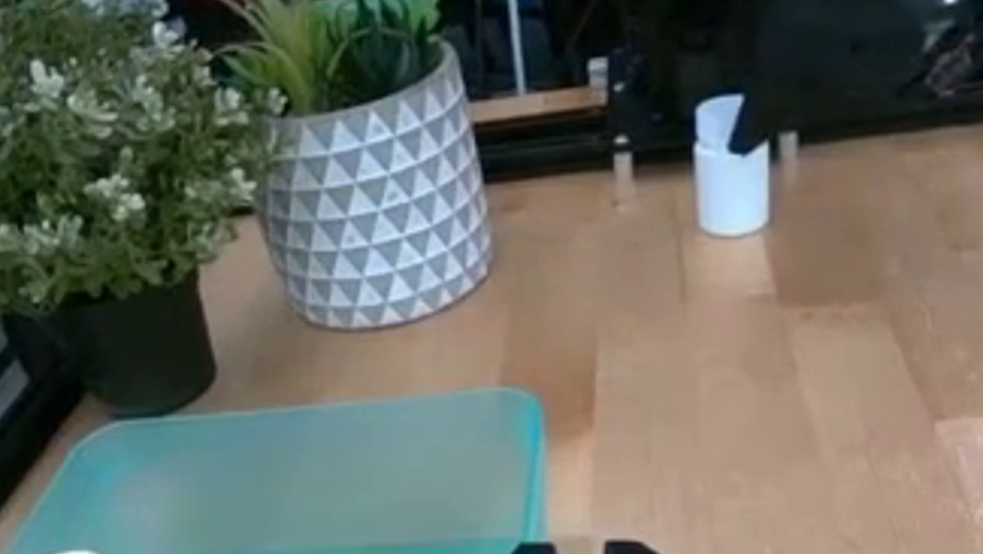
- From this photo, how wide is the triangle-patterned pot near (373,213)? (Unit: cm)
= 12.2
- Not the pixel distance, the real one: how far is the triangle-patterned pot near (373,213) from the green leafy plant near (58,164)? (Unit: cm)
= 16.1
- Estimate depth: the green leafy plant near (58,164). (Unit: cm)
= 40.5
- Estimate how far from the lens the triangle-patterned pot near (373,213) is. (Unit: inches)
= 20.1
